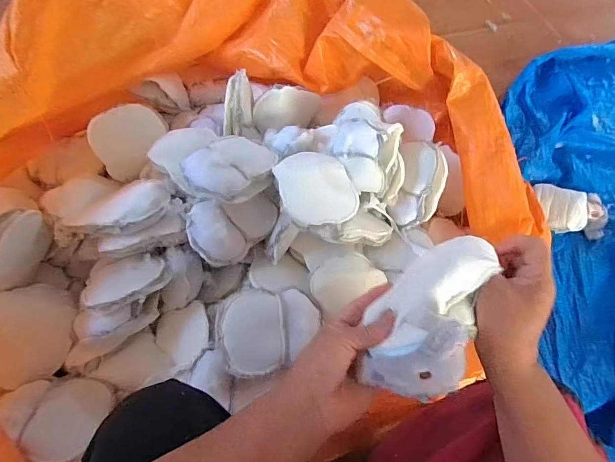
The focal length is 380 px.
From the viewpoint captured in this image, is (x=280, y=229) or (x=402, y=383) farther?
(x=280, y=229)

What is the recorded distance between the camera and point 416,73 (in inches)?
31.09

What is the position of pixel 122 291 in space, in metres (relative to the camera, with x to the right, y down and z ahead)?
(-0.316, 0.104, 0.676)

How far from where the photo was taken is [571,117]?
3.348 ft

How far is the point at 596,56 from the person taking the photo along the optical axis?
114.0 cm

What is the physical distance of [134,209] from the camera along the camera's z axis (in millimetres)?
654

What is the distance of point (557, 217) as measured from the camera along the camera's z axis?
855 mm

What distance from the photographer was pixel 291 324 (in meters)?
0.65

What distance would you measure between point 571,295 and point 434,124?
0.50 meters

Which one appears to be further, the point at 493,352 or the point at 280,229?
the point at 280,229

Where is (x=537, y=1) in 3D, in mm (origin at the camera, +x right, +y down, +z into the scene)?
(864, -858, 1355)

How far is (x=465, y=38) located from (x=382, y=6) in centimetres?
67.0

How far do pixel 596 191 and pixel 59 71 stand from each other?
1303 millimetres

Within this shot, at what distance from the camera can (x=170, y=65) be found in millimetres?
907

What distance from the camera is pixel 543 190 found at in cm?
88.5

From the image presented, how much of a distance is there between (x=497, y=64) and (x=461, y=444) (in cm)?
128.6

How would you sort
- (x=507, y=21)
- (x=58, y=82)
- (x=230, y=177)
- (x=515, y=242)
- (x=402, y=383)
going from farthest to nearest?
1. (x=507, y=21)
2. (x=58, y=82)
3. (x=230, y=177)
4. (x=515, y=242)
5. (x=402, y=383)

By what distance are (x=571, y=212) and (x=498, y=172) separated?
30.7 cm

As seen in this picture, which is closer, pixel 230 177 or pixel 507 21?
pixel 230 177

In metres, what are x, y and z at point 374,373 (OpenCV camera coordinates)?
(0.060, 0.126, 0.329)

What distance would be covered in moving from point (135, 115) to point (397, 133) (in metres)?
0.56

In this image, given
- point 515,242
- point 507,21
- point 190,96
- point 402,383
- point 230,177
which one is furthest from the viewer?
point 507,21

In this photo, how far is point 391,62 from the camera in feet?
2.61
